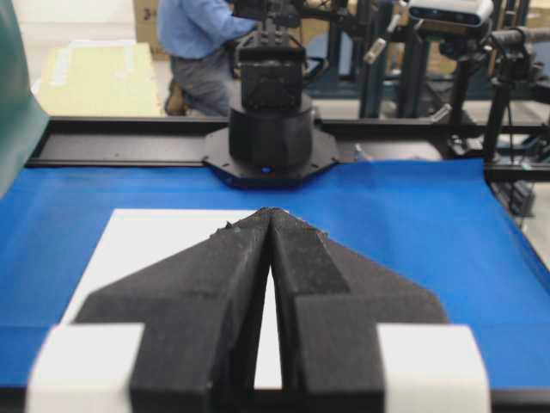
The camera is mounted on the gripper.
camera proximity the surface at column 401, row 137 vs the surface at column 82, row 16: surface at column 401, row 137
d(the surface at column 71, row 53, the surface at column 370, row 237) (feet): 5
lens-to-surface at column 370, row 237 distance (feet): 2
